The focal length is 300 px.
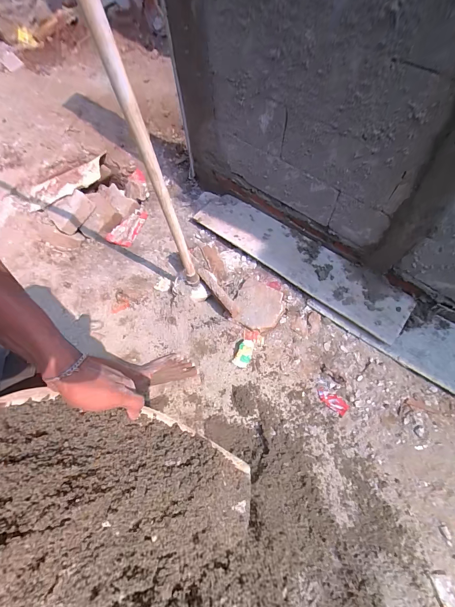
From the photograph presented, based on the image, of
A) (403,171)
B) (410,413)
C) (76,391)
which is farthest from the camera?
(410,413)

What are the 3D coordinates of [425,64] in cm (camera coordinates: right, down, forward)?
(42.4, -51.0, 63.5)

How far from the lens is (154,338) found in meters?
1.147

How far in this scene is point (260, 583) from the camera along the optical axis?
1.337 feet

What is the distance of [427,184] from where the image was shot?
31.79 inches

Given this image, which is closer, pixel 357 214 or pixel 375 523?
pixel 375 523

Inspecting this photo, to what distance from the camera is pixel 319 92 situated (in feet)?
2.664

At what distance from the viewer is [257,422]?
1013 mm

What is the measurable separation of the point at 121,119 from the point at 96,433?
64.24 inches

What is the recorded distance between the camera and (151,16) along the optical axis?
5.078 ft

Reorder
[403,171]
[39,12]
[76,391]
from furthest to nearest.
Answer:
1. [39,12]
2. [403,171]
3. [76,391]

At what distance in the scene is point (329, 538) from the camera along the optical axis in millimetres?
828

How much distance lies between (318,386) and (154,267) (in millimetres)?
835

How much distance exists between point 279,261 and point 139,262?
619 millimetres

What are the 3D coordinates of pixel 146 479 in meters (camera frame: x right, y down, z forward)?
(-0.095, 0.206, 0.347)

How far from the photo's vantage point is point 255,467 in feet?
3.040

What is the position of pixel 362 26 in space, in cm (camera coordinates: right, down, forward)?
(29.5, -60.5, 65.0)

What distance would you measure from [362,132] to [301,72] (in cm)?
23.0

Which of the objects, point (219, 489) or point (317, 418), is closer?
point (219, 489)

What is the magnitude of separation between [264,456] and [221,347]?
386 millimetres

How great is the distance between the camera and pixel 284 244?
51.80 inches

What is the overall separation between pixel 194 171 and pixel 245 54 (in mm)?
655

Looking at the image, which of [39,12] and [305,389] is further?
[39,12]
